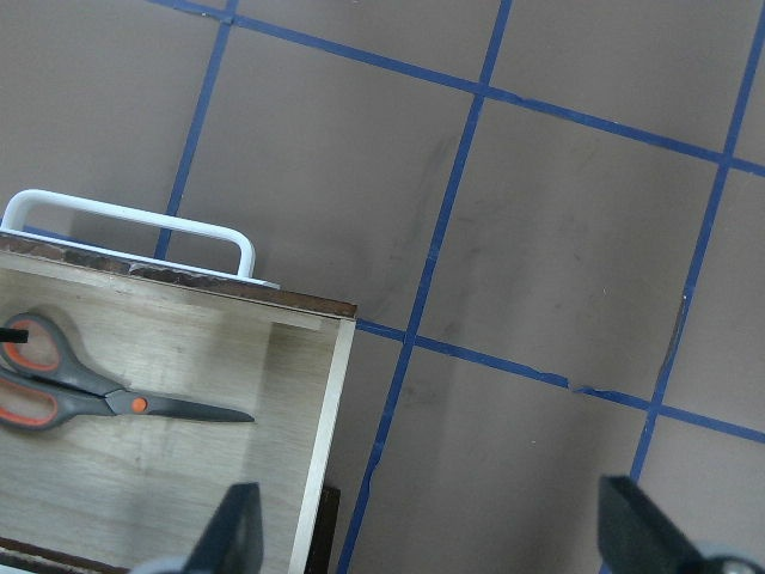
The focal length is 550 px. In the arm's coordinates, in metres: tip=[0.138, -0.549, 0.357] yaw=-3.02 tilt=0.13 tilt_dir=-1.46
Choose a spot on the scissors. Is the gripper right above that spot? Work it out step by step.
Scissors: at (51, 389)
Spot straight below the gripper: (399, 362)
Offset right in the image ≈ -0.246 m
Offset up in the image ≈ -0.001 m
Image right, in the arm's axes = (cos(yaw), sin(yaw)) = (cos(-3.02), sin(-3.02)) = (-0.993, -0.121)
Image up, in the arm's axes = (-sin(yaw), cos(yaw)) = (0.121, -0.993)
Move = offset right × image right + offset up × image up = -0.246 × (-0.993, -0.121) + (-0.001) × (0.121, -0.993) = (0.244, 0.031) m
Goal = tip + move = (0.138, -0.549) + (0.244, 0.031) = (0.382, -0.518) m
Distance to move = √(0.244² + 0.031²) = 0.246 m
Lined up (within 0.02 m)? 0.246 ≥ 0.02, so no
